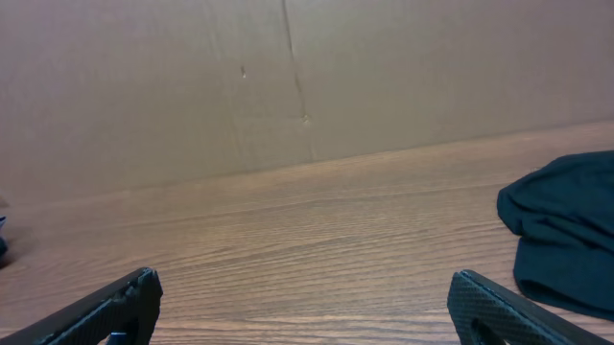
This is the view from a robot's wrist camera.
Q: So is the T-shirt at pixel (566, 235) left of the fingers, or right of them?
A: Right.
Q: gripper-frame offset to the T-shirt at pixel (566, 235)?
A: Right by 273 millimeters, then down by 123 millimeters, then forward by 195 millimeters.
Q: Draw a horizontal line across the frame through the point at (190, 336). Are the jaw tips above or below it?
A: Above.
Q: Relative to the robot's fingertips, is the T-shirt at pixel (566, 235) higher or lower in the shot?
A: Higher.
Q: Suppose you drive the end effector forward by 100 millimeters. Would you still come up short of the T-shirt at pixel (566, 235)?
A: Yes.
